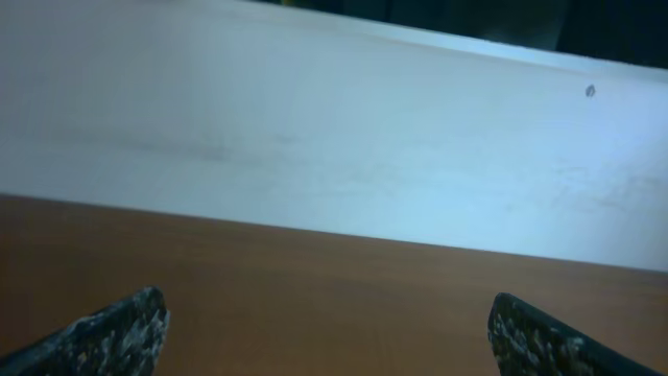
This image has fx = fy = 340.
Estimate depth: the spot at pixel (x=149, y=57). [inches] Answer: 22.0 inches
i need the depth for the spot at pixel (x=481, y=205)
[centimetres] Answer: 67.0 centimetres
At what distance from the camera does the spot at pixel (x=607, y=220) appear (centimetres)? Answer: 69.3 centimetres
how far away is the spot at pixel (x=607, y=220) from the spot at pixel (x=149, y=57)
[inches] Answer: 36.5 inches
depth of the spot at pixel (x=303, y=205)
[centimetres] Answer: 65.3 centimetres
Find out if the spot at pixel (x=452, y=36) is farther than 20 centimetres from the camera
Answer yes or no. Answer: Yes
